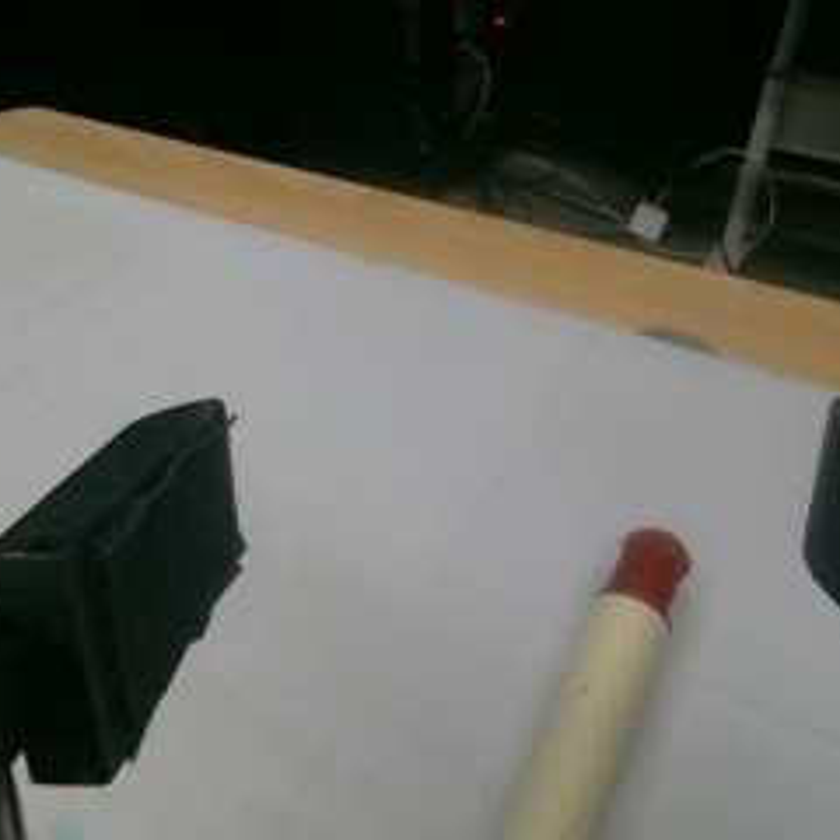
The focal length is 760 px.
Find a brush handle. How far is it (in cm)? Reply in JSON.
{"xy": [582, 743], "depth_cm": 19.0}
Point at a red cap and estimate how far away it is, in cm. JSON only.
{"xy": [656, 561], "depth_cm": 22.4}
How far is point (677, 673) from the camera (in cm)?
22.4
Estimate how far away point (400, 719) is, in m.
0.215
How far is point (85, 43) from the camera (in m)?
1.283
